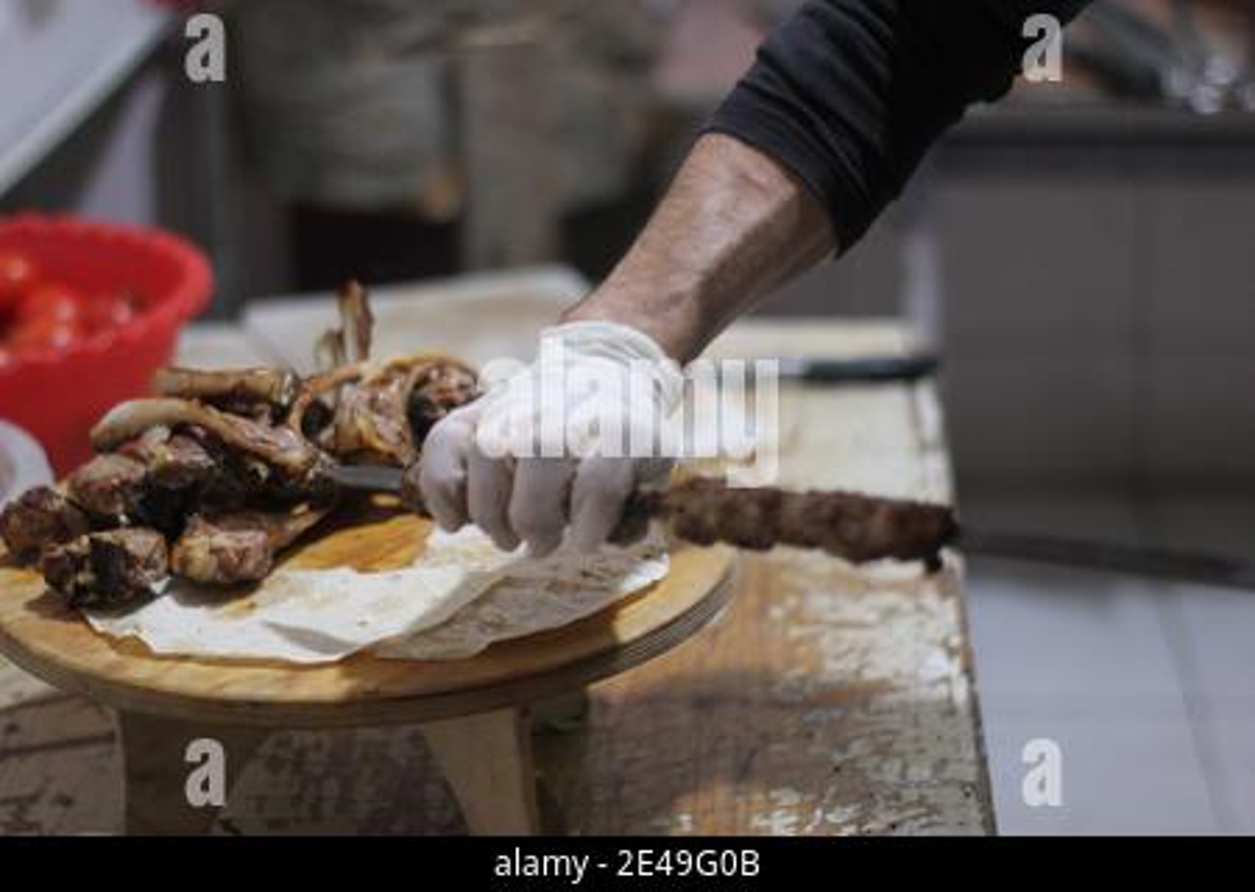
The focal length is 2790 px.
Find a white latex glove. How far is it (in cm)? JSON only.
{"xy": [556, 441], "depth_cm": 122.6}
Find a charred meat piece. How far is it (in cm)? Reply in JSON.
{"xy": [799, 519], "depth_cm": 119.2}
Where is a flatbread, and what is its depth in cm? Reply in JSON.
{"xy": [389, 606], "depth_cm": 128.8}
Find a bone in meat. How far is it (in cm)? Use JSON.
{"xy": [213, 425], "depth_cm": 127.5}
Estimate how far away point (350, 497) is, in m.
1.336
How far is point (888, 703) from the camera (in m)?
1.448
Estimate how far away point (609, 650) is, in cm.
125.2
